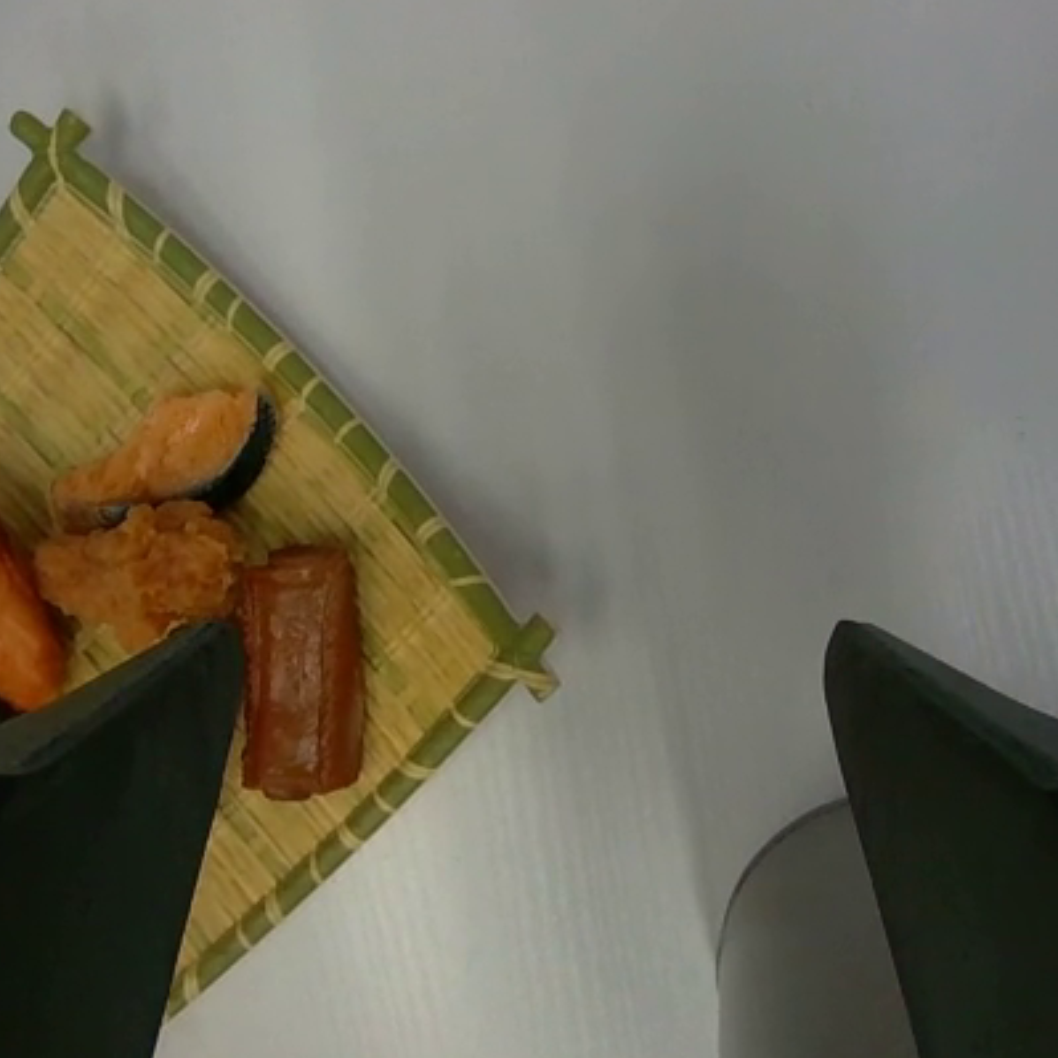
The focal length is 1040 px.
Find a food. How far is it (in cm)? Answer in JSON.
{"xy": [300, 672], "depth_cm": 29.1}
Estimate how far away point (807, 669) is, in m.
0.289
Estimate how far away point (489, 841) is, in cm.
30.5
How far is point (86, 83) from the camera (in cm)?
31.8
